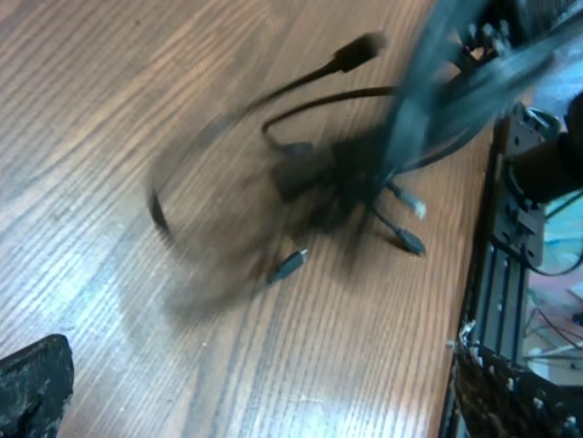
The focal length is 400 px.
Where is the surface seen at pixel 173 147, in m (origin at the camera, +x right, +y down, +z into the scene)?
(-0.096, -0.057, 0.313)

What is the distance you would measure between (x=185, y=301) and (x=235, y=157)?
0.423 feet

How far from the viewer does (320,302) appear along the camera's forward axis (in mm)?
323

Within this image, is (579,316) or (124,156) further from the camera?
(579,316)

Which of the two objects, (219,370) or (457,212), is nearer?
(219,370)

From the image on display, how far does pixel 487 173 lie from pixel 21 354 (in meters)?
0.51

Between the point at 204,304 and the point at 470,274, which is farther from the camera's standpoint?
the point at 470,274

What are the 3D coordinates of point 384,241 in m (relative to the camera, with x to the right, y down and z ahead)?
(0.087, 0.021, 0.377)

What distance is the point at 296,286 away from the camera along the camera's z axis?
12.55 inches

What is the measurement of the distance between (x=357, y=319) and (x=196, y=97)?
0.23 m

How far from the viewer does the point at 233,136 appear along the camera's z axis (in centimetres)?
34.4

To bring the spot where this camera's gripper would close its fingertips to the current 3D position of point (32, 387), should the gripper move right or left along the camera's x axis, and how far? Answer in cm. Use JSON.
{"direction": "left", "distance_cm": 4.6}

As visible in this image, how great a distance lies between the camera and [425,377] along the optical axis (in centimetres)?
34.3

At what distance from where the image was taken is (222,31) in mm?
383

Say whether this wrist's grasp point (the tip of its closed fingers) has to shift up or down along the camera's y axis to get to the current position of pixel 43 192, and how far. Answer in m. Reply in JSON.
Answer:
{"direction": "up", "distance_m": 0.052}

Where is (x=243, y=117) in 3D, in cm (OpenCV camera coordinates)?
(-4.4, -9.2, 35.6)

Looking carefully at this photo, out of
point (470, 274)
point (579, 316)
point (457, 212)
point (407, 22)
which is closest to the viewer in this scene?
point (470, 274)

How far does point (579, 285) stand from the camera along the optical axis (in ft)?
4.58

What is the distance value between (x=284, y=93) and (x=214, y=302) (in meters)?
0.22

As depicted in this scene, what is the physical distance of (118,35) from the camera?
32.8cm

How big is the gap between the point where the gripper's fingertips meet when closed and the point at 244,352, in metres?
0.20

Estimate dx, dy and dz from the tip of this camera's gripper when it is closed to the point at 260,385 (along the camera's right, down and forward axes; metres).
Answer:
(-0.016, 0.084, 0.183)

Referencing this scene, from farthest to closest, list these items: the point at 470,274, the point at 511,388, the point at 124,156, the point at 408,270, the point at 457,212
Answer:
the point at 457,212 → the point at 470,274 → the point at 408,270 → the point at 124,156 → the point at 511,388

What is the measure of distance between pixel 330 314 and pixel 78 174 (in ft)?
0.72

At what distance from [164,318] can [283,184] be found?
0.15 m

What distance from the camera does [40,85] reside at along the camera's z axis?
0.28 metres

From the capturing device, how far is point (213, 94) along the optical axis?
35.0 cm
